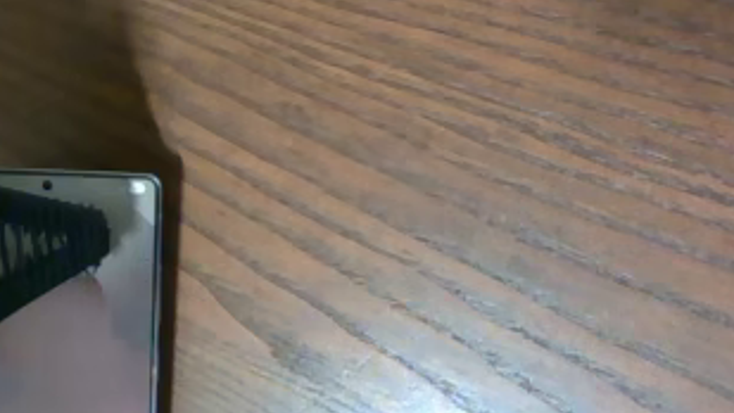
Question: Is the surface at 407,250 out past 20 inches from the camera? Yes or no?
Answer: No

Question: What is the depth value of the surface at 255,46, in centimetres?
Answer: 24.5 centimetres

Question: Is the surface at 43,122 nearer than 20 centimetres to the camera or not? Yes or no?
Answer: No

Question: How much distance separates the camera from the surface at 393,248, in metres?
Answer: 0.230 metres

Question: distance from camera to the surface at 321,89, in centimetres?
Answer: 23.7 centimetres

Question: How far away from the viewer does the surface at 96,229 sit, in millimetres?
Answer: 238 millimetres

